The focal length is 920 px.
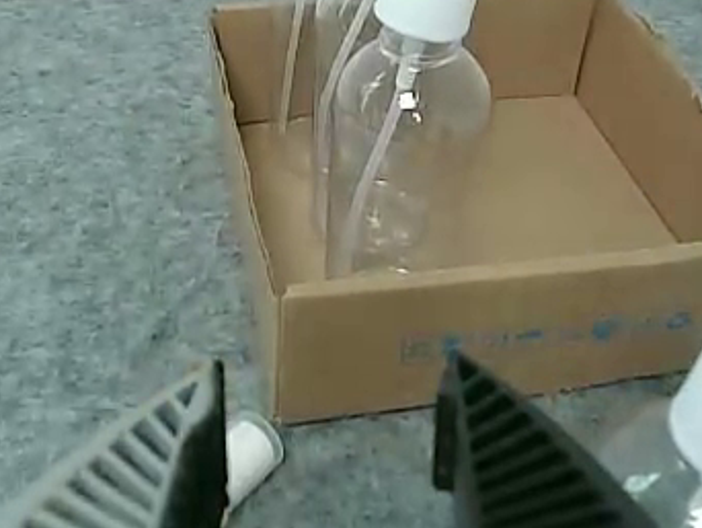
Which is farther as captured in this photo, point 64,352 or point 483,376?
point 64,352

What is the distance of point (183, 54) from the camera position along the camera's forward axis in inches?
16.56

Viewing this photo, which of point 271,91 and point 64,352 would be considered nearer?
point 64,352

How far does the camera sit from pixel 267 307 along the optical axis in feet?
0.84

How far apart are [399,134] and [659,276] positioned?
79 mm

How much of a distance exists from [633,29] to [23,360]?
0.25 metres

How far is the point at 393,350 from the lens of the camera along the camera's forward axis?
253mm

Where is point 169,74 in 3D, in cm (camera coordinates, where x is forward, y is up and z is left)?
(40.8, 8.4, 8.1)

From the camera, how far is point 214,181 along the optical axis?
354 mm

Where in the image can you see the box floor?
(547,179)

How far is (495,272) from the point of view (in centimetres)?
24.1

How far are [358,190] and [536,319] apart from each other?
0.06m

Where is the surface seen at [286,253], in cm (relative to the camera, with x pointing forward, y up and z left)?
(32.5, 0.4, 2.3)

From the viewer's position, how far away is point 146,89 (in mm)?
399

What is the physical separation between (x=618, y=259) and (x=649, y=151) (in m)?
0.12

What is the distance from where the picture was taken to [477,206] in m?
0.34

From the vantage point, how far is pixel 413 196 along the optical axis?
25.6 cm

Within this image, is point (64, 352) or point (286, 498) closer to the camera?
point (286, 498)
